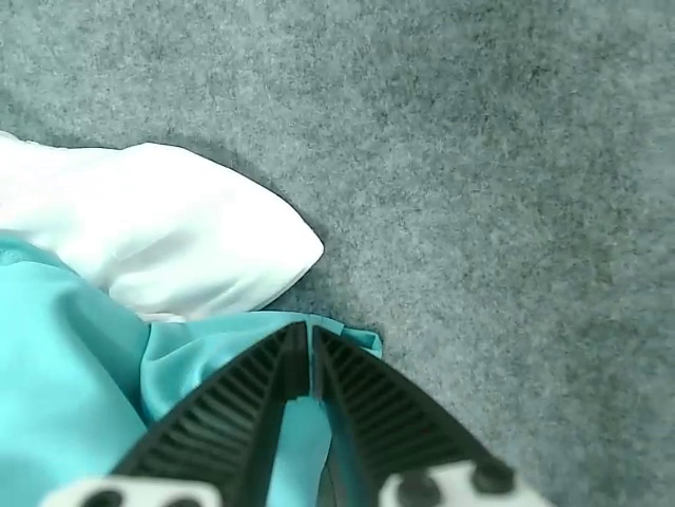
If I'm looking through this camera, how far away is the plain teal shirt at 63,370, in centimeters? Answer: Around 16.5 cm.
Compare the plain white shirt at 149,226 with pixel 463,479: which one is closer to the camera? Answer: Pixel 463,479.
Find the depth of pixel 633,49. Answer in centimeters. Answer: Around 21.0 cm.
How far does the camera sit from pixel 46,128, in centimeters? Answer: Around 23.8 cm.
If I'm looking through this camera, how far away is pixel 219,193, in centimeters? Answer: Around 22.4 cm.
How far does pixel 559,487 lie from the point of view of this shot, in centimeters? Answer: Around 24.6 cm.
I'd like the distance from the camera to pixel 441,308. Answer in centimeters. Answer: Around 23.6 cm.
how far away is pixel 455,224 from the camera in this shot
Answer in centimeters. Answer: Around 22.8 cm.
